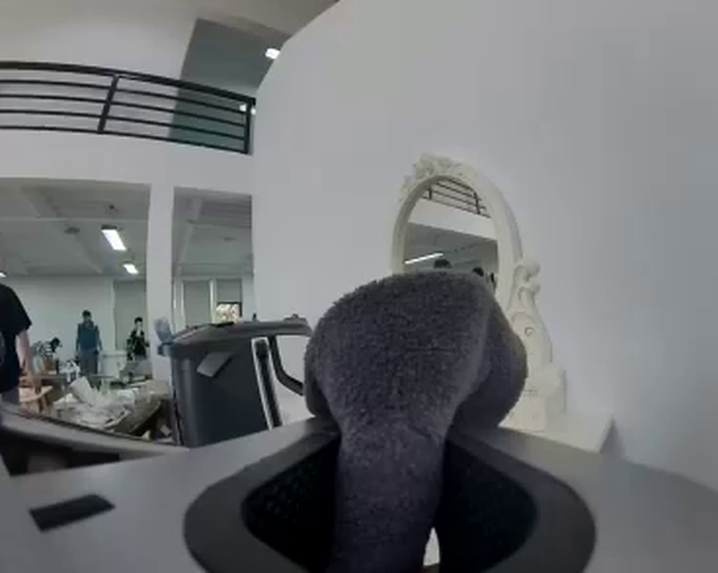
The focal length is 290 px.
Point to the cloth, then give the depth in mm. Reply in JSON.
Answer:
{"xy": [402, 420], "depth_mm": 79}

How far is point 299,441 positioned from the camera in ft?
0.271

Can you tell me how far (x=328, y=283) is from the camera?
1.599m

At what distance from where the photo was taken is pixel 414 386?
0.083m

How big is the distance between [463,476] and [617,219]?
746 millimetres

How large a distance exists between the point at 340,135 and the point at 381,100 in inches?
13.85

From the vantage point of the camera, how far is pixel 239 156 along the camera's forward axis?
9.197 feet

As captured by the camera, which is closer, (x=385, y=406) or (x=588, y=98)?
(x=385, y=406)

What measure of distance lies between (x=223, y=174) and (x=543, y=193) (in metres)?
2.892

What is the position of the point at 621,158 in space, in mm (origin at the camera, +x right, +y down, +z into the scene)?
(596, -293, 492)

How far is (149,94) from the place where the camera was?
8.525 feet

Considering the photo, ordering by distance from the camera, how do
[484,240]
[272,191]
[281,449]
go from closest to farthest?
[281,449], [484,240], [272,191]

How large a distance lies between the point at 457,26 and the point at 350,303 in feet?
4.124

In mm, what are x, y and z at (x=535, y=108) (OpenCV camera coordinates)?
(479, -495, 651)

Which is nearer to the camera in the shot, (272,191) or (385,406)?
(385,406)

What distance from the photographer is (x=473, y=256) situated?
2.937ft

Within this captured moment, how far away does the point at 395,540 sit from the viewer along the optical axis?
72 millimetres

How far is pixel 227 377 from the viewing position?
3.747ft
